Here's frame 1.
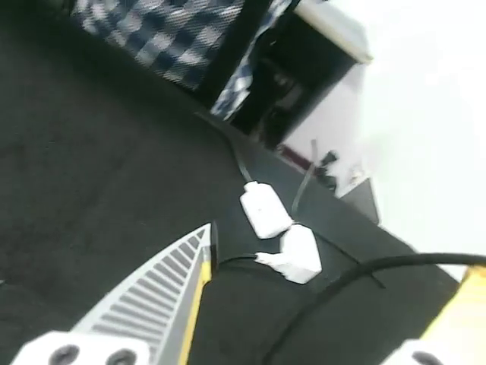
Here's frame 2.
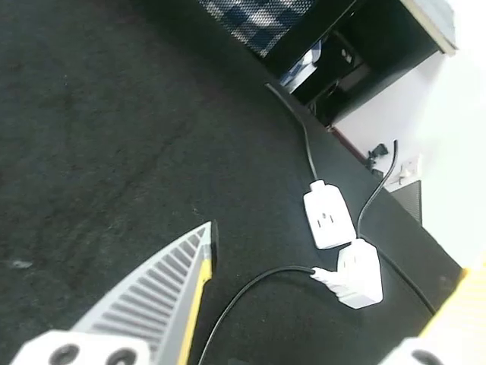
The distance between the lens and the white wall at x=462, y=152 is 1098 millimetres.
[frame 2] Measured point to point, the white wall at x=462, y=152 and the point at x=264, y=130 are 1046 millimetres apart.
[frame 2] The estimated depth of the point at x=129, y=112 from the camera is 237 millimetres.
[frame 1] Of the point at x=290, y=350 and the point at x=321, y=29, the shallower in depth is the point at x=290, y=350.
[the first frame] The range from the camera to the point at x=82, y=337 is 77 millimetres.
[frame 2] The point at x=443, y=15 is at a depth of 1098 millimetres.
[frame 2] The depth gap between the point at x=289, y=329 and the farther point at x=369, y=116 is 1228 millimetres.
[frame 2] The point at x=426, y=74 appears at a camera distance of 1236 millimetres.
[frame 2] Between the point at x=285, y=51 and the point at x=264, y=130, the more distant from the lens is the point at x=285, y=51.
